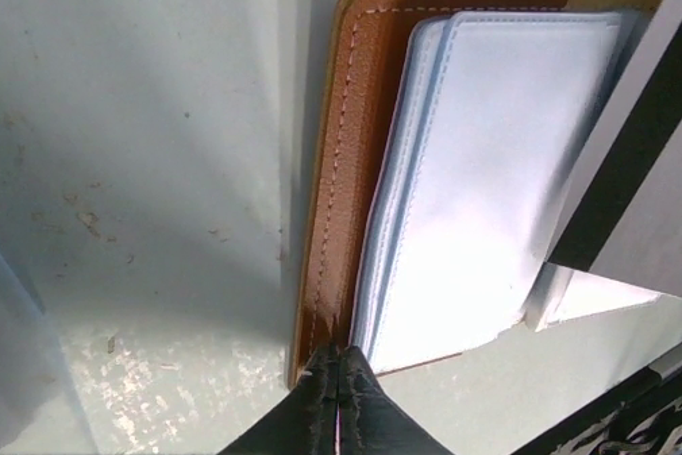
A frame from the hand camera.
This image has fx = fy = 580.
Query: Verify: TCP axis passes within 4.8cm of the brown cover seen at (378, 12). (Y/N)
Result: N
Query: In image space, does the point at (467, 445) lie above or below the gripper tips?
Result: below
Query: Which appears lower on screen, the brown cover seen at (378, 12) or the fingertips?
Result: the fingertips
